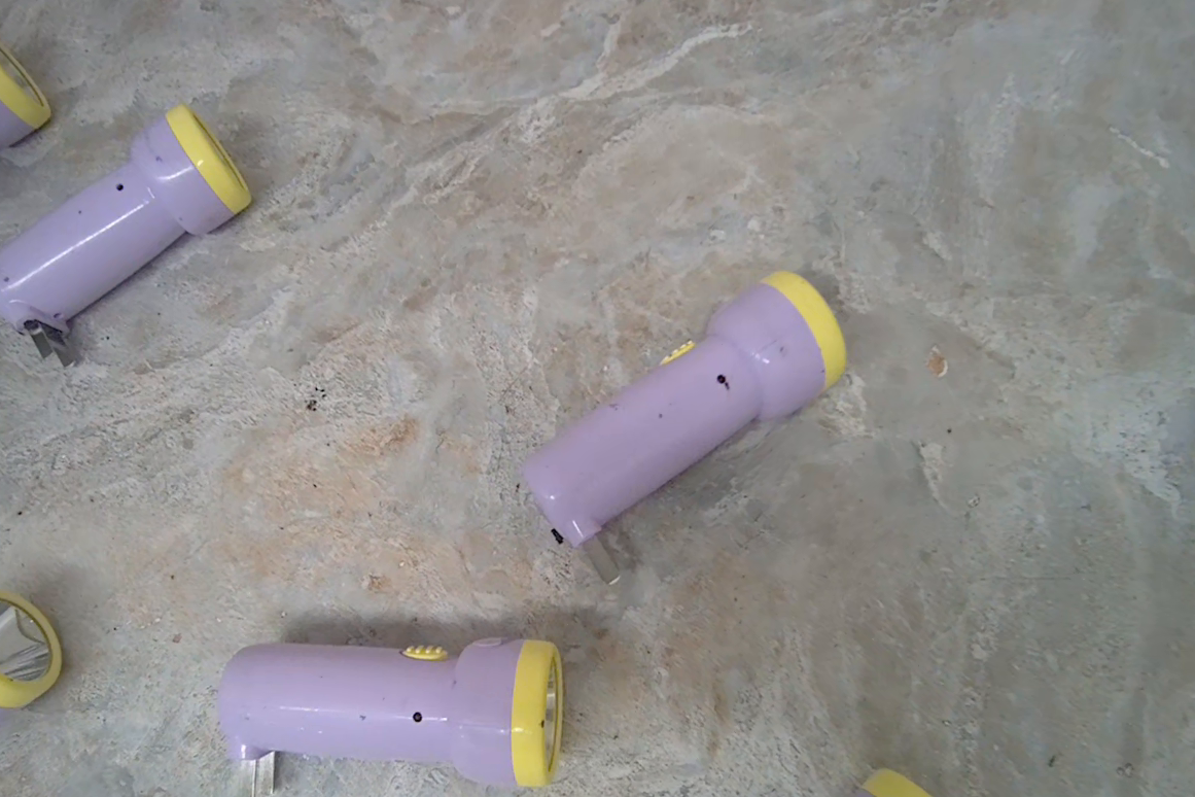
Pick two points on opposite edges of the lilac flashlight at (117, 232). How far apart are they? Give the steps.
True span ≈ 12.3 cm
Edge pixels: (14, 324), (219, 143)
Apparent span = √((219 - 14)² + (324 - 143)²) = 273 px
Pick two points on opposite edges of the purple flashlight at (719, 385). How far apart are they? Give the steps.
True span ≈ 12.4 cm
Edge pixels: (554, 534), (821, 295)
Apparent span = √((821 - 554)² + (534 - 295)²) = 358 px
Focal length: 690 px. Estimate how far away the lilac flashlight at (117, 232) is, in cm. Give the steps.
Depth = focal length · true span / apparent span = 690 · 12.3 / 273 = 31.1 cm
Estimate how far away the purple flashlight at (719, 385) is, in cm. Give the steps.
Depth = focal length · true span / apparent span = 690 · 12.4 / 358 = 23.9 cm
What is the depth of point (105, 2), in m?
0.406
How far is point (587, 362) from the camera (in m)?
0.302
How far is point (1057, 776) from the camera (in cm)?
23.7
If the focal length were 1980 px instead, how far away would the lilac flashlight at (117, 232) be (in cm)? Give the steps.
Depth = focal length · true span / apparent span = 1980 · 12.3 / 273 = 89.2 cm
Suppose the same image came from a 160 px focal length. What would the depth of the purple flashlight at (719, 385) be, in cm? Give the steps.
Depth = focal length · true span / apparent span = 160 · 12.4 / 358 = 5.5 cm
